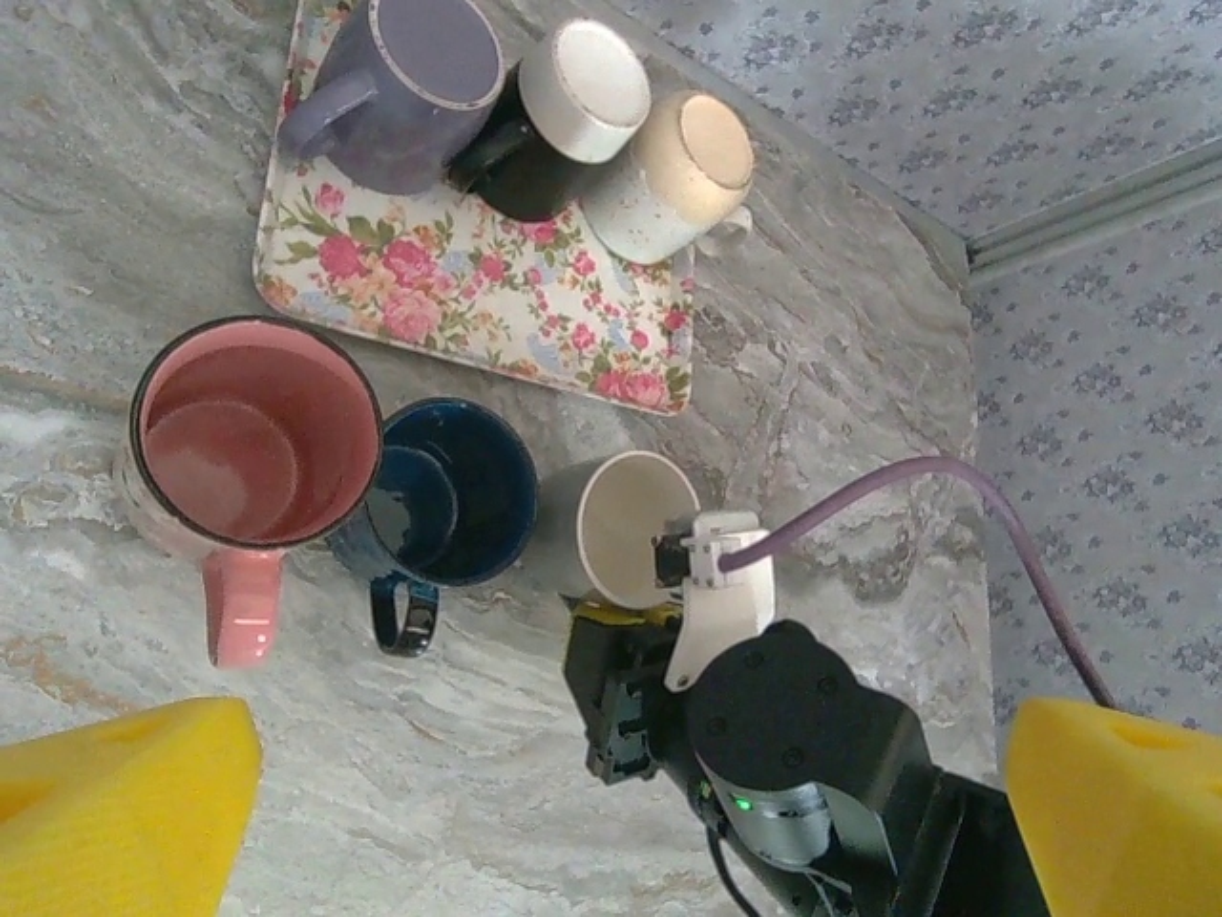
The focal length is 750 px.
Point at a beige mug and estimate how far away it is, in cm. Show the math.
Location: (684, 169)
Edges: (628, 260), (739, 122)
Apparent span = √((739 − 628)² + (260 − 122)²) = 177 px
Physical span ≈ 11.7 cm
Distance = focal length × physical span / apparent span = 750 × 11.7 / 177 = 49.6 cm
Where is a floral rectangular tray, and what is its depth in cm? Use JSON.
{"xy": [411, 287], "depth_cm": 44.3}
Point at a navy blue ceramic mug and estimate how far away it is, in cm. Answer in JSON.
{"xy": [449, 503], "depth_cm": 43.1}
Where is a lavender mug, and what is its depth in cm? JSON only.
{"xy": [392, 77], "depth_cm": 36.1}
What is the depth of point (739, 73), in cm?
67.5
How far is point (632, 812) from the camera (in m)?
0.478
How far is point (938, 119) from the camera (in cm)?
71.8
